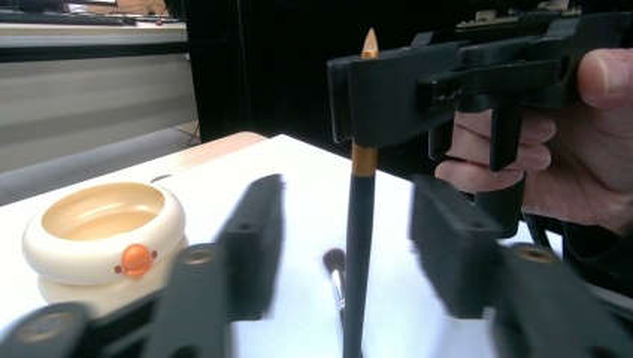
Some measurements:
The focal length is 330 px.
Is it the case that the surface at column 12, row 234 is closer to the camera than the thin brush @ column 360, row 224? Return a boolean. False
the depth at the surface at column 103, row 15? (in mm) 1537
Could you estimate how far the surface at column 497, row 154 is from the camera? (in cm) 14.0
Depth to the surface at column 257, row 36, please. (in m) 1.378
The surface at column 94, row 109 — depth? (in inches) 55.0
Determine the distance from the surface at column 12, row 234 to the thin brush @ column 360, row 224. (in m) 0.418
